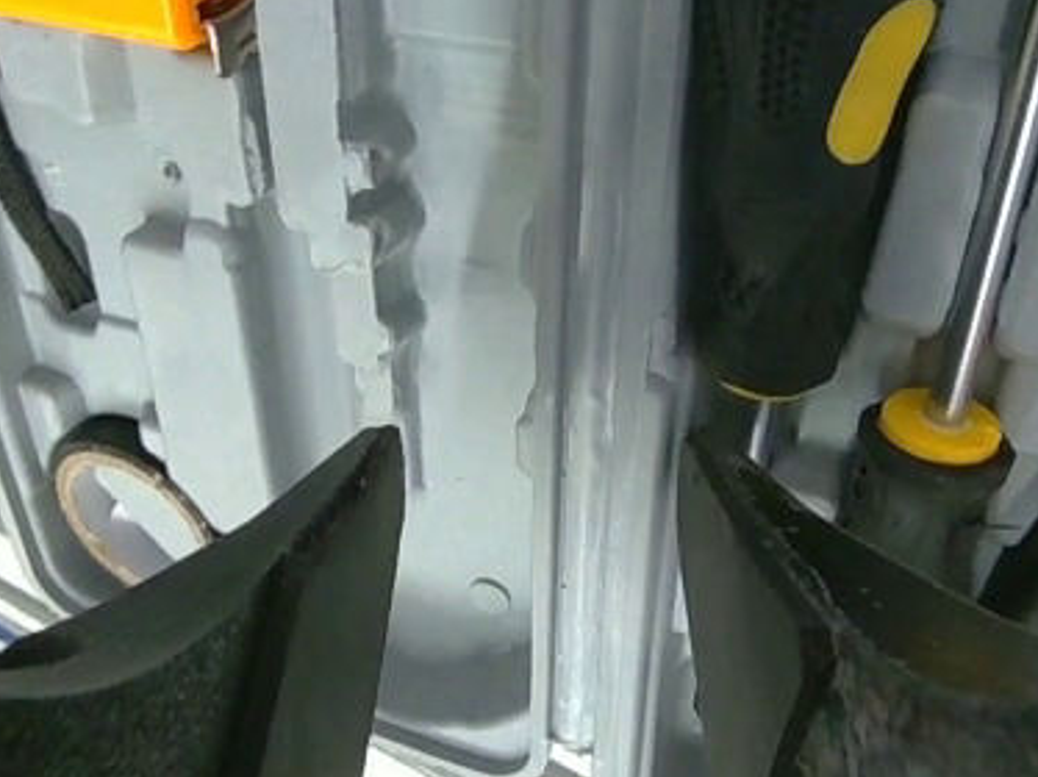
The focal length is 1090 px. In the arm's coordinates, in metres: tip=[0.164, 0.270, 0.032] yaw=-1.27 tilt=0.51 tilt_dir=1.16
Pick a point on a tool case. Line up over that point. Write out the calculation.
Tool case: at (406, 223)
Where the gripper would land: (555, 422)
Gap right in the image ~ -0.028 m
Gap up in the image ~ 0.021 m
Image right, in the arm's axes = (cos(yaw), sin(yaw)) = (cos(-1.27), sin(-1.27)) = (0.296, -0.955)
Image up, in the arm's axes = (-sin(yaw), cos(yaw)) = (0.955, 0.296)
Move = gap right * image right + gap up * image up = -0.028 * (0.296, -0.955) + 0.021 * (0.955, 0.296) = (0.012, 0.033) m
Target = tip + move = (0.164, 0.270) + (0.012, 0.033) = (0.176, 0.303) m
Distance to move = sqrt(0.012**2 + 0.033**2) = 0.035 m
Lined up before moving (within 0.02 m)? 0.035 >= 0.02, so no
